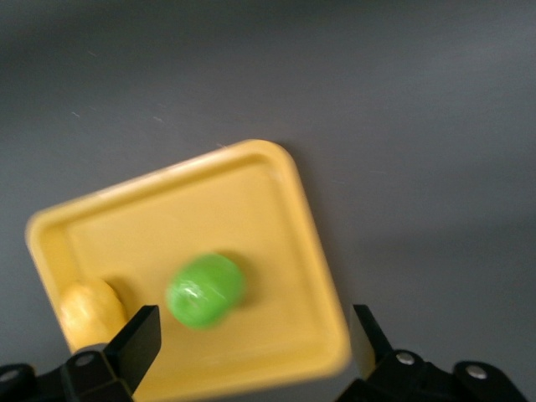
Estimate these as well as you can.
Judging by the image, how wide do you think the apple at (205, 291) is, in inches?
~3.1 inches

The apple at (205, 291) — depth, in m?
~0.307 meters

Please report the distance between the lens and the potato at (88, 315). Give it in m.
~0.349 meters

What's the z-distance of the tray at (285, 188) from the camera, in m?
~0.329 meters

